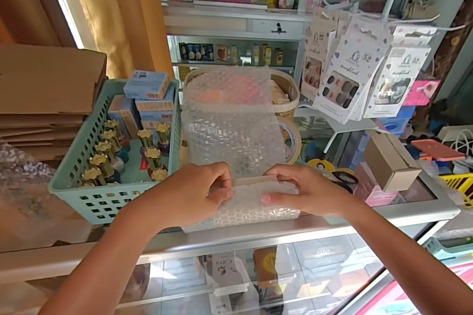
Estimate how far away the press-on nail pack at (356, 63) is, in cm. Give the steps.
Opposite edges: (378, 18), (330, 117)
Real span ≈ 17.7 cm
Span in pixels = √((378 - 330)² + (117 - 18)²) = 110 px
Focal length ≈ 240 px
Distance from the camera = focal length × real span / span in pixels = 240 × 17.7 / 110 = 38.6 cm
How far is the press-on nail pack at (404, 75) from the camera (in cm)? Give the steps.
Opposite edges: (413, 24), (386, 117)
Real span ≈ 16.3 cm
Span in pixels = √((413 - 386)² + (117 - 24)²) = 97 px
Distance from the camera = focal length × real span / span in pixels = 240 × 16.3 / 97 = 40.3 cm
